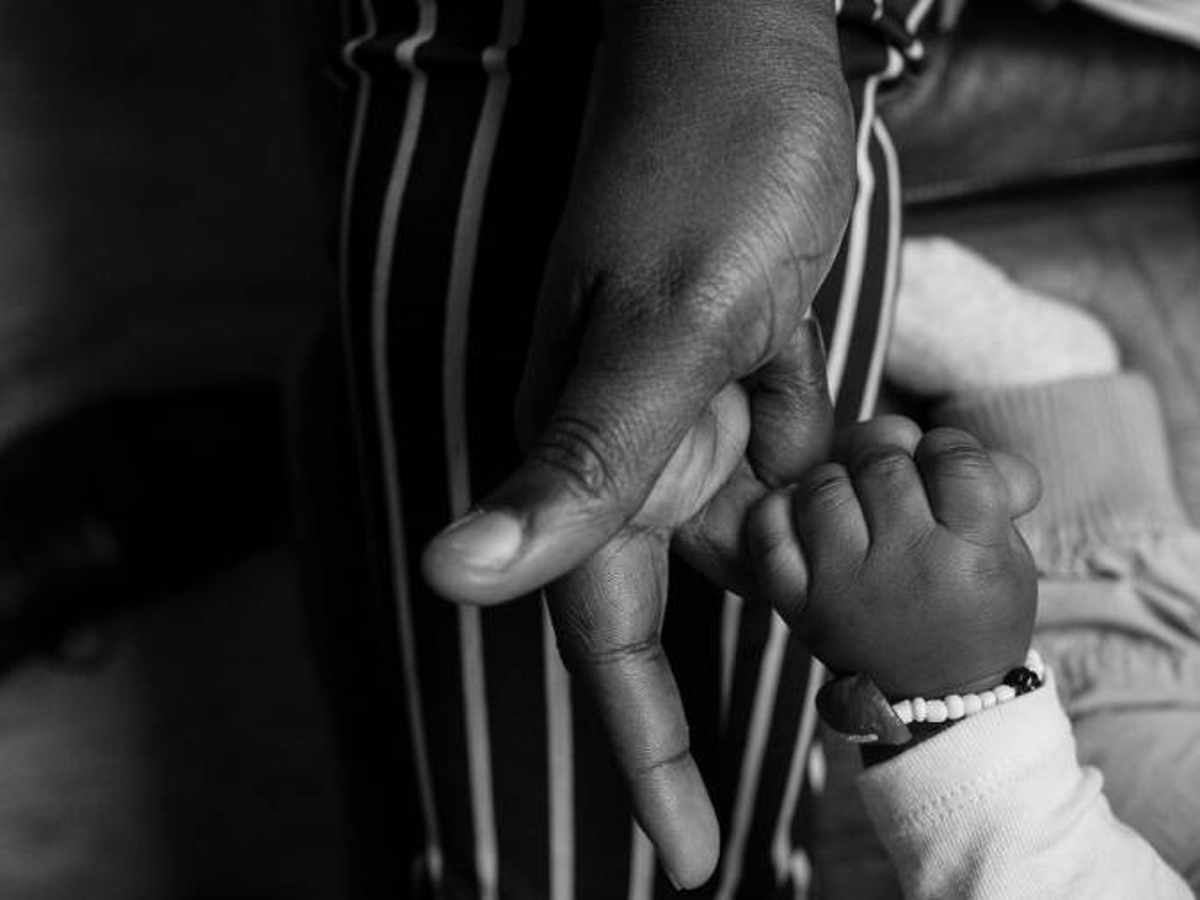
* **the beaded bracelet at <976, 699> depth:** 0.359 m
